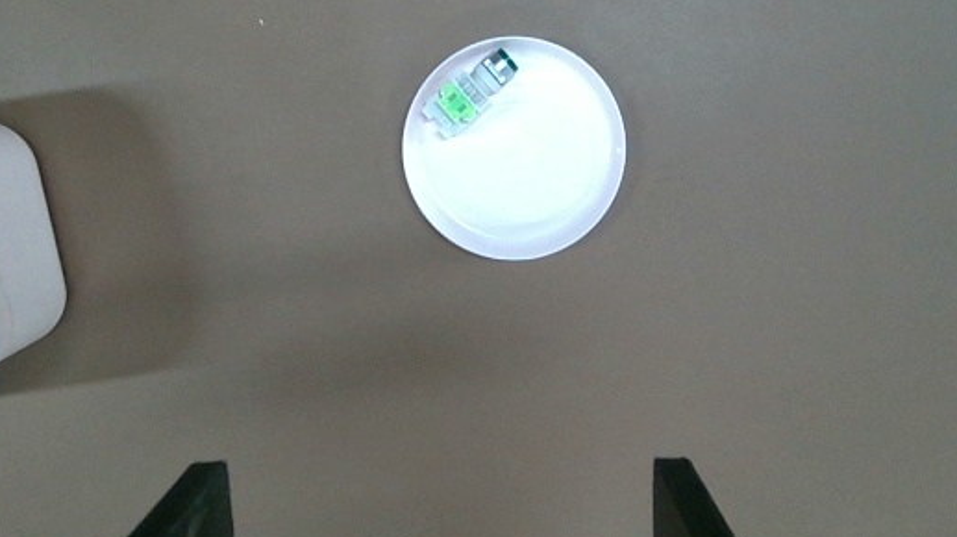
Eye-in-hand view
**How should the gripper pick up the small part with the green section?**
Close the fingers gently across its narrow sides and lift it straight up.

**How much up or down, in end-effector terms, separates the jaws' aim from the green-faced switch located at <458, 97> (cm)?**
10.2 cm up.

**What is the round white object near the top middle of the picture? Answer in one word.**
Plate

**distance camera the green-faced switch located at <458, 97>
I need it in cm.**
57.6 cm.

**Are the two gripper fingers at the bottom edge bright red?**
No, they're black or very dark.

